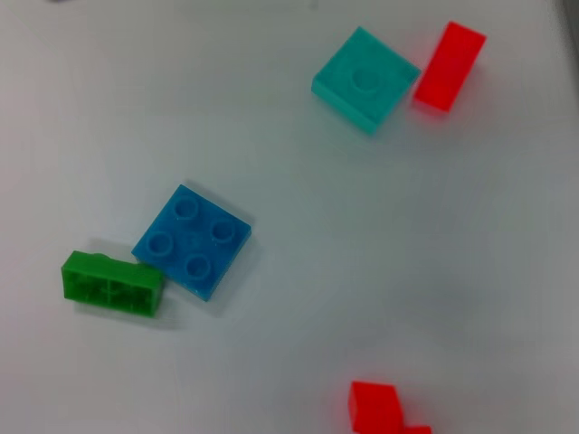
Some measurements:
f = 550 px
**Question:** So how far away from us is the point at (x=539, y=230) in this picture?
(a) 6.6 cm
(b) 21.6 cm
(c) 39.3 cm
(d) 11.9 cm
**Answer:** b

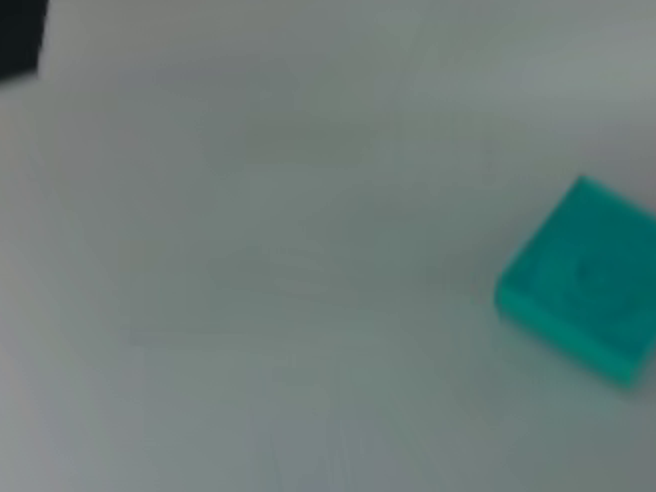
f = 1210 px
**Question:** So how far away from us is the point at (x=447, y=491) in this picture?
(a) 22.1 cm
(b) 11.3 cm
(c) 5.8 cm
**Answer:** a

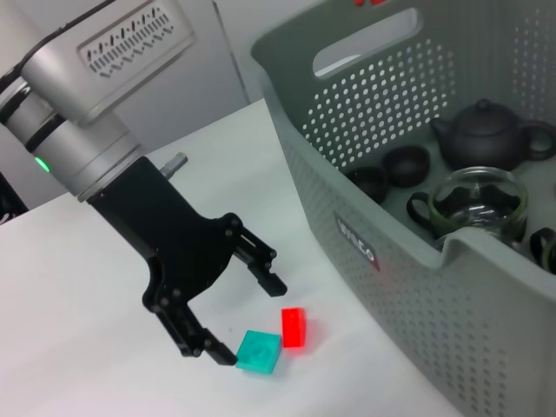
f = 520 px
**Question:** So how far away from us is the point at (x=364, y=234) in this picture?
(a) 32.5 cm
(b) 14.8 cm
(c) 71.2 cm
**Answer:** a

